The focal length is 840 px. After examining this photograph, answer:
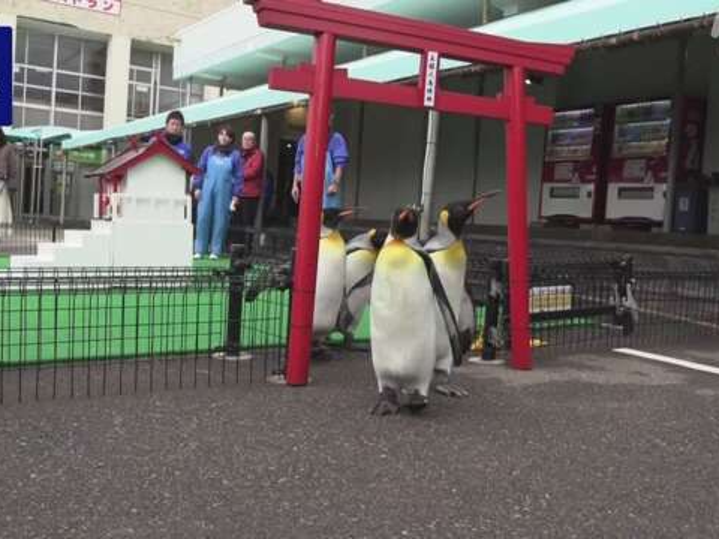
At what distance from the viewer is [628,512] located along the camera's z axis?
10.5 ft

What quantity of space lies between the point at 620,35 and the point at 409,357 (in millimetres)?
5139

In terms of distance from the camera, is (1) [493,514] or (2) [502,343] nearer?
(1) [493,514]

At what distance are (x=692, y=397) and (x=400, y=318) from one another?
6.98ft

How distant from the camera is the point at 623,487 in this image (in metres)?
3.48

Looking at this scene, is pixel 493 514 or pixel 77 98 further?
pixel 77 98

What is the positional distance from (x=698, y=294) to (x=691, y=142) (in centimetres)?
503

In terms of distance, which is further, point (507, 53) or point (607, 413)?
point (507, 53)

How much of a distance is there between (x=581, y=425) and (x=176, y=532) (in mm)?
2404

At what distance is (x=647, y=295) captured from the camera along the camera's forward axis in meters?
7.95

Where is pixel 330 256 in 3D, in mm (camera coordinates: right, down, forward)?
(-189, -82, 5428)

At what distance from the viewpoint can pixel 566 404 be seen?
4.87 m

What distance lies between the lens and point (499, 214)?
1566 centimetres

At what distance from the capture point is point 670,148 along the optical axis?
1206 cm

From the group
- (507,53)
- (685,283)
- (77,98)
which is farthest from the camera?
(77,98)

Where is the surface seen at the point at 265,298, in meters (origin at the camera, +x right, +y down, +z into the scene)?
(-0.74, 0.23, 6.61)

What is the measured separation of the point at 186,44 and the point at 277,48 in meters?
6.40

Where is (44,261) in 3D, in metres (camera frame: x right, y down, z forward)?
(-3.00, -0.08, 7.97)

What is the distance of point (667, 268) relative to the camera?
9.88 metres

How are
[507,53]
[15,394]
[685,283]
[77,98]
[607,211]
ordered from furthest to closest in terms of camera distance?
[77,98] → [607,211] → [685,283] → [507,53] → [15,394]

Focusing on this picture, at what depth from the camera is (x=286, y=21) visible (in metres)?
4.74

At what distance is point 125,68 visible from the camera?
34.9 m

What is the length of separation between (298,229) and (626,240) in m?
6.83
